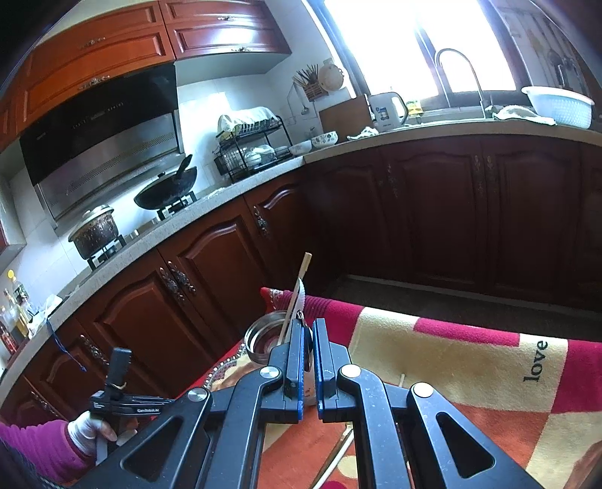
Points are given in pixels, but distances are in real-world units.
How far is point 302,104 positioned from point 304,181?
0.858 metres

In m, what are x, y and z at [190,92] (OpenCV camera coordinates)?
(-0.744, -1.153, 1.070)

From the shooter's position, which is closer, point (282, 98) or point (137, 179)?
point (137, 179)

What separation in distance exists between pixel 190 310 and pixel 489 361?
87.4 cm

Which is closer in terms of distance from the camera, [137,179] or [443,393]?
[443,393]

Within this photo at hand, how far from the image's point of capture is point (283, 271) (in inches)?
42.81

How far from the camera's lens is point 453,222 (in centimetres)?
76.5

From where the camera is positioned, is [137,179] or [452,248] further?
[137,179]

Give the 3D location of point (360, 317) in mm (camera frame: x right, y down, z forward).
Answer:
(94, 82, 363)

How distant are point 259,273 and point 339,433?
0.800 meters

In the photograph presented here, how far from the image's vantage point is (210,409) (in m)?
0.063

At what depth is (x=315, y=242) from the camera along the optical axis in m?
1.224

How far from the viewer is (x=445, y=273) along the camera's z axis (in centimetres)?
91.7

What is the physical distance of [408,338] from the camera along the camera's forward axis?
29.7 cm

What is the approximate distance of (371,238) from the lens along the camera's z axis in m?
1.095

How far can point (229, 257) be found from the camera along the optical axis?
88.2 centimetres

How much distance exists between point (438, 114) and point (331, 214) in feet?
2.894
